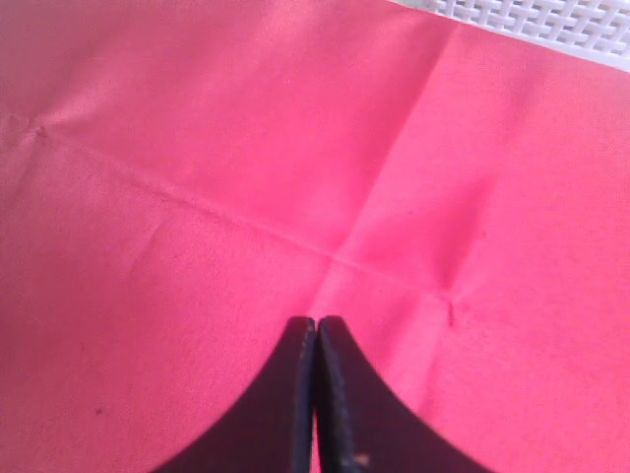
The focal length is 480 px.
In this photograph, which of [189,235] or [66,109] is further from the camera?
[66,109]

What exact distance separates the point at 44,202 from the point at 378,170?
0.153 metres

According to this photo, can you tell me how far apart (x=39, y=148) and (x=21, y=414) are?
0.120 meters

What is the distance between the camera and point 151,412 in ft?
0.601

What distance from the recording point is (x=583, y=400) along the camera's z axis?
0.584 ft

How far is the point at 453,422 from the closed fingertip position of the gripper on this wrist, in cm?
8.5

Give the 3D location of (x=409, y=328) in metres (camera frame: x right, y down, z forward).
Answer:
(0.038, 0.044, 0.191)

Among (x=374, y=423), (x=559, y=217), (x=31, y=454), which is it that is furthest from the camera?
(x=559, y=217)

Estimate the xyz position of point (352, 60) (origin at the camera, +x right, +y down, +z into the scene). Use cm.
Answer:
(2.1, -8.1, 25.0)

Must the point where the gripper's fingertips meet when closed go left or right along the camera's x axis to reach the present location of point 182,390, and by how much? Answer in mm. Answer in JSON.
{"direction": "left", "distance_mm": 51}

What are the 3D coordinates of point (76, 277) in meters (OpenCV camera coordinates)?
(-0.100, 0.026, 0.207)

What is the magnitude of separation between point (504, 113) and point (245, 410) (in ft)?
0.669

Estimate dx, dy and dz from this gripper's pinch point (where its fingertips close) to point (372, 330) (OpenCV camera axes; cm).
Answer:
(2.2, 1.1, 7.2)

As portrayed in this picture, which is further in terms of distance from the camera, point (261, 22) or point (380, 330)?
point (261, 22)

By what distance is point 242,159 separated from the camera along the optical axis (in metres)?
0.228

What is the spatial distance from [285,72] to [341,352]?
18.4cm

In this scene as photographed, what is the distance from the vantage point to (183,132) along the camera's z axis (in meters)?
0.235

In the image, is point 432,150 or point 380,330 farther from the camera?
point 432,150

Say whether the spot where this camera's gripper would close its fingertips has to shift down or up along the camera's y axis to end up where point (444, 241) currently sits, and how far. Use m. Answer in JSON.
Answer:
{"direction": "up", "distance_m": 0.023}

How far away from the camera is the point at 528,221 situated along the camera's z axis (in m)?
0.209

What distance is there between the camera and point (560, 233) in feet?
0.678

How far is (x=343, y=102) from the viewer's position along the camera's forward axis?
9.42 inches

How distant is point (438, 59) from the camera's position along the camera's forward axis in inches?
9.80

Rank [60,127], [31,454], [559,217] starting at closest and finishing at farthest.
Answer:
[31,454], [559,217], [60,127]

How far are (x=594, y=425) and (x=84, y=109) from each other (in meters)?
0.258

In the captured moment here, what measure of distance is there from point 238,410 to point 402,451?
26 millimetres

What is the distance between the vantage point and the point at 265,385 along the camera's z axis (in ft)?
0.276
